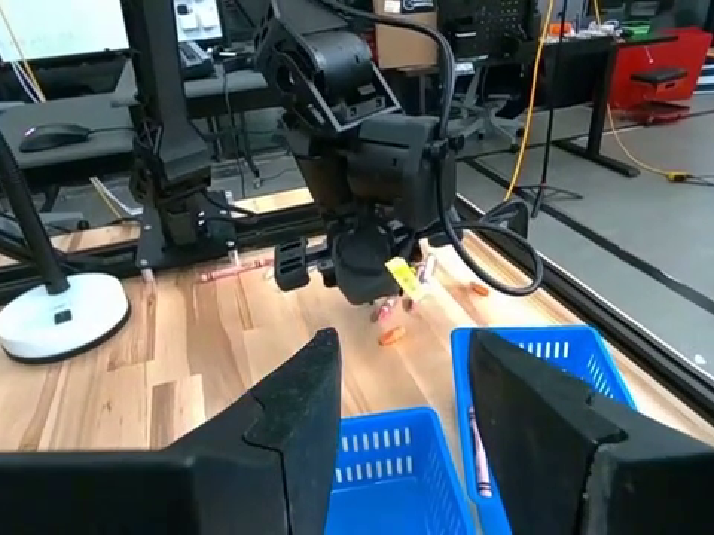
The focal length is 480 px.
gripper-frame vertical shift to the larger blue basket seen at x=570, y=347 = 14cm down
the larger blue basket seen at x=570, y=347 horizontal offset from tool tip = 15cm right
